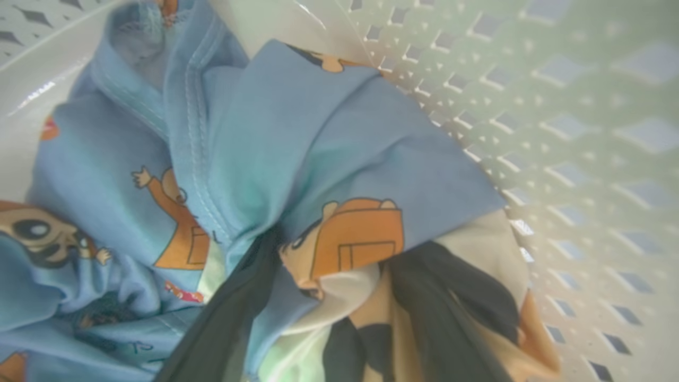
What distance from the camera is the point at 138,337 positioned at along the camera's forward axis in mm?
108

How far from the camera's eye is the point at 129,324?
108mm
